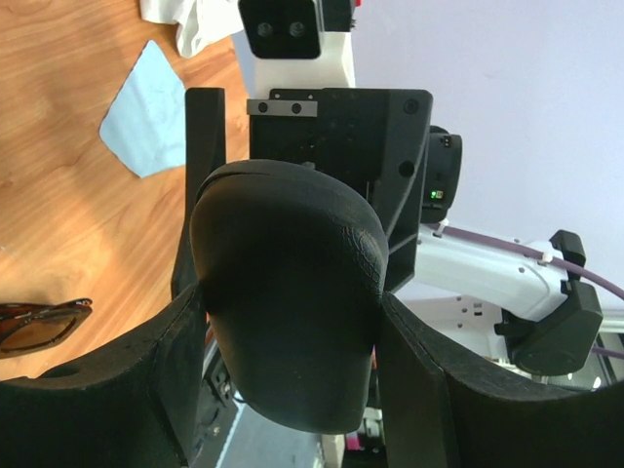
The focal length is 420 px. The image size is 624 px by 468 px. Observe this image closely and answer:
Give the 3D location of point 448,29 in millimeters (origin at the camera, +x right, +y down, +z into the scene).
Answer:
(190, -286, 597)

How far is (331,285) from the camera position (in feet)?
0.389

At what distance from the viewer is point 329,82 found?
24.4 centimetres

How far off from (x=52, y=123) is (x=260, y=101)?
0.608 feet

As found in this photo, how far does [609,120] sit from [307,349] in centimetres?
67.3

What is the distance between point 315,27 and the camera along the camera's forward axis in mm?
219

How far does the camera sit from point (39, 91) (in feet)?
1.001

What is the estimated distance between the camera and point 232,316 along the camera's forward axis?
0.423 ft

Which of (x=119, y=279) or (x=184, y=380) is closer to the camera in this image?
(x=184, y=380)

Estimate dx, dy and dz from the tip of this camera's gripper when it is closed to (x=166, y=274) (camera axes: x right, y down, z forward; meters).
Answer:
(-0.150, 0.023, 0.294)

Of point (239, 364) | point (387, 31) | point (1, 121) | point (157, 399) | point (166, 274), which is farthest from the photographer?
point (387, 31)

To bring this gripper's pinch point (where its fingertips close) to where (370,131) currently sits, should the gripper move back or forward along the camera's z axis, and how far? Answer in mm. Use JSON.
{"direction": "forward", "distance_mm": 83}

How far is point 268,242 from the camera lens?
114 millimetres

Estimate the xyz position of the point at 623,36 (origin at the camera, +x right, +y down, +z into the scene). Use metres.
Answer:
(0.400, -0.254, 0.553)

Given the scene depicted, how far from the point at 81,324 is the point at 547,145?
668 mm

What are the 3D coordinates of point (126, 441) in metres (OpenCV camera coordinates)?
(-0.030, 0.033, 0.065)

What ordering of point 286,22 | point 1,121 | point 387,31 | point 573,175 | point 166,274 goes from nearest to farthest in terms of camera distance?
point 286,22, point 1,121, point 166,274, point 387,31, point 573,175

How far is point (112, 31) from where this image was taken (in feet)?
1.238

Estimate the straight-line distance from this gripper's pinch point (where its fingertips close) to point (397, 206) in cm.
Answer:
7.9

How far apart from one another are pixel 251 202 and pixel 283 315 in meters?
0.037

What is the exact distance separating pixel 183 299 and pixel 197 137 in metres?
0.132

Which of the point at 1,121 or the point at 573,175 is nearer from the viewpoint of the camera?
the point at 1,121

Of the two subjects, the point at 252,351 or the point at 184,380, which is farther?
the point at 252,351

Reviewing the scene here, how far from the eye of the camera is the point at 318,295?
12.1 cm

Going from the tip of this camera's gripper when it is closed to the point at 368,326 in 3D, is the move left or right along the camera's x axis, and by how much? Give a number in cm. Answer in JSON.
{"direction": "right", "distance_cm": 2.3}

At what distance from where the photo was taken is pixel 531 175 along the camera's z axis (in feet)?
2.247

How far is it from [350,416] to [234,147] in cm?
50.2
